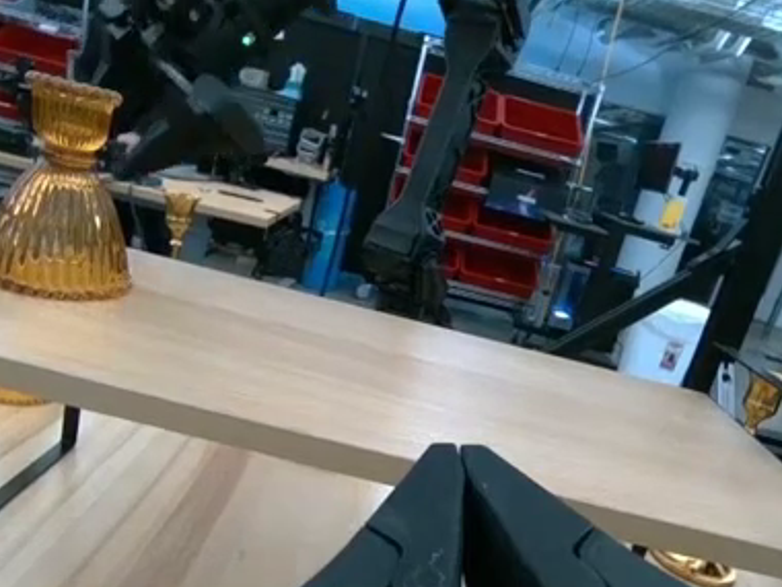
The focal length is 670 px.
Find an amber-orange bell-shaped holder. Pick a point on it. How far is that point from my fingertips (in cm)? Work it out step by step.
Where the fingertips would meet: at (462, 481), depth ~ 11.0 cm
Amber-orange bell-shaped holder: at (54, 242), depth ~ 29.0 cm
Ahead = object depth - fingertip depth = 29.0 - 11.0 = 18.0 cm
Right of the fingertips ~ -16.1 cm
Down from the fingertips ~ -7.3 cm
Distance = sqrt(ahead**2 + right**2 + down**2) = sqrt(18.0**2 + (-16.1)**2 + (-7.3)**2) = 25.2 cm
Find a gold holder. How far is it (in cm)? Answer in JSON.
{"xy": [182, 196], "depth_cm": 197.6}
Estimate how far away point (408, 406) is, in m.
0.277
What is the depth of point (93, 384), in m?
0.227
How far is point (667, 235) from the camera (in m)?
3.445
